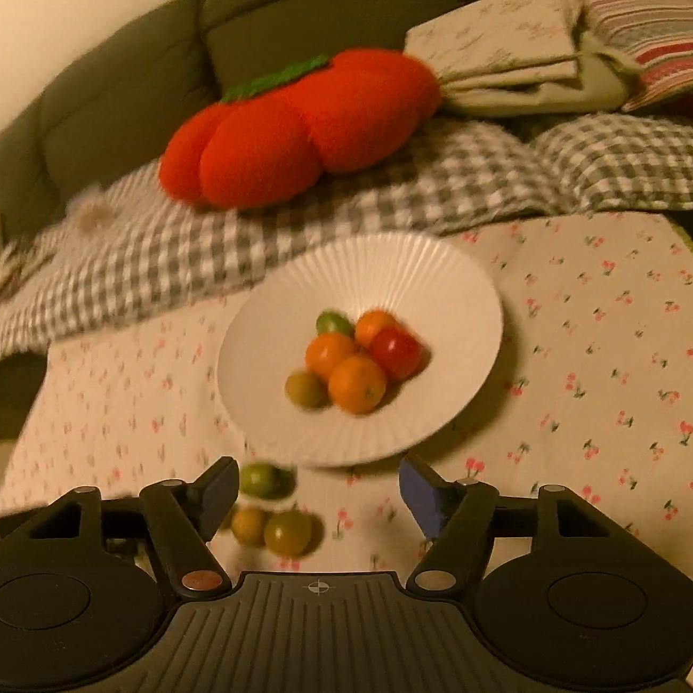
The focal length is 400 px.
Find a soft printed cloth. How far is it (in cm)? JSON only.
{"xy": [613, 393], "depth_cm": 21.4}
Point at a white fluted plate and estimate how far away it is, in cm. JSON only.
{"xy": [418, 277], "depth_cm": 30.6}
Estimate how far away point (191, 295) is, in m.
0.434
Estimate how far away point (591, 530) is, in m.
0.065
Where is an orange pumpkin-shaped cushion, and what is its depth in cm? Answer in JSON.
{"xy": [258, 150], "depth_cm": 33.8}
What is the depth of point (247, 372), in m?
0.305
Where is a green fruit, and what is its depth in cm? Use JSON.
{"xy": [329, 321], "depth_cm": 30.8}
